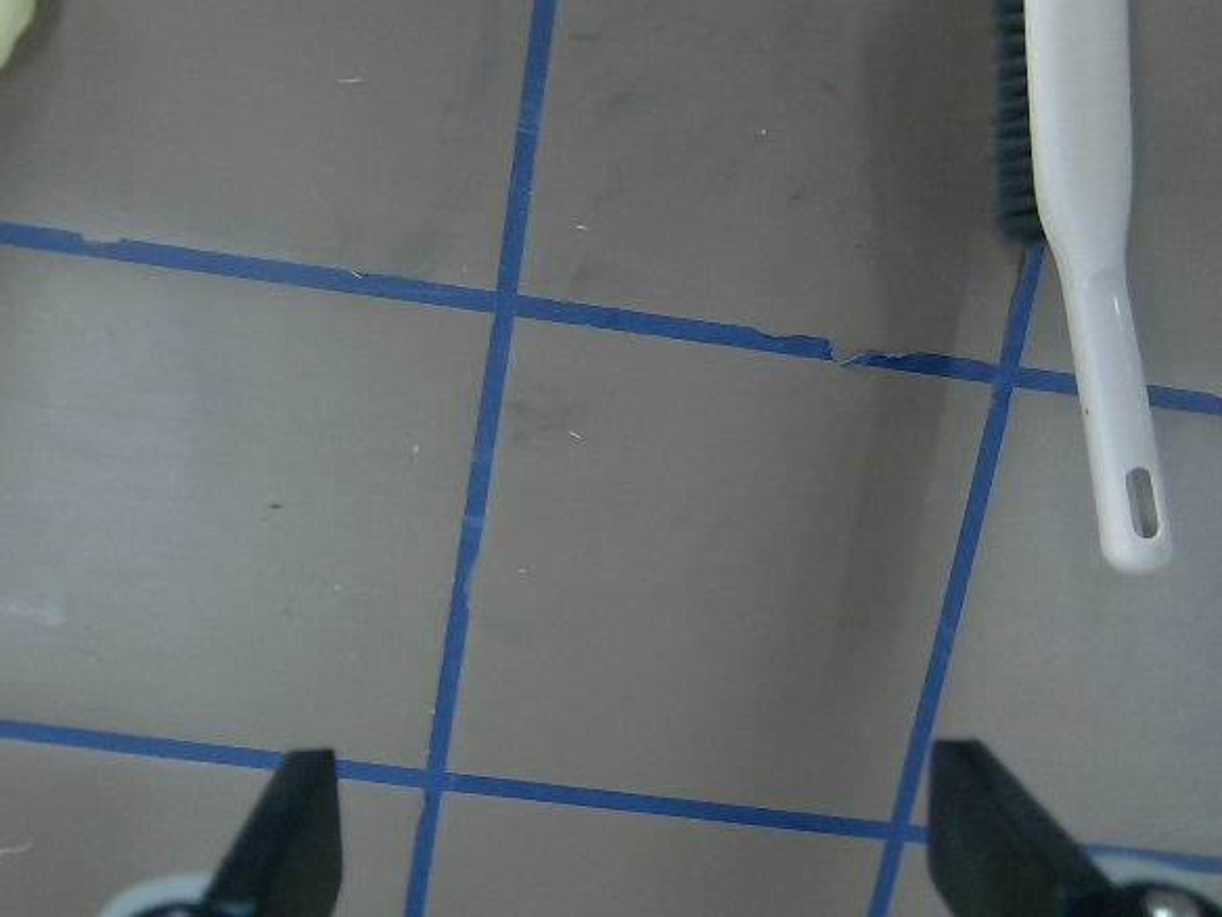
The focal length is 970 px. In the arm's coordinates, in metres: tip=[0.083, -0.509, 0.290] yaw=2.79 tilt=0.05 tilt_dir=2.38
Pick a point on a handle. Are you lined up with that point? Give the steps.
Handle: at (1112, 392)
Spot straight below the gripper: (560, 463)
Error right in the image ~ 0.219 m
Error up in the image ~ 0.033 m
Image right, in the arm's axes = (cos(yaw), sin(yaw)) = (cos(2.79), sin(2.79)) = (-0.939, 0.344)
Image up, in the arm's axes = (-sin(yaw), cos(yaw)) = (-0.344, -0.939)
Move = error right * image right + error up * image up = 0.219 * (-0.939, 0.344) + 0.033 * (-0.344, -0.939) = (-0.217, 0.044) m
Goal = tip + move = (0.083, -0.509) + (-0.217, 0.044) = (-0.134, -0.465) m
Distance to move = sqrt((-0.217)**2 + 0.044**2) = 0.221 m
Lined up (within 0.02 m)? 0.221 >= 0.02, so no
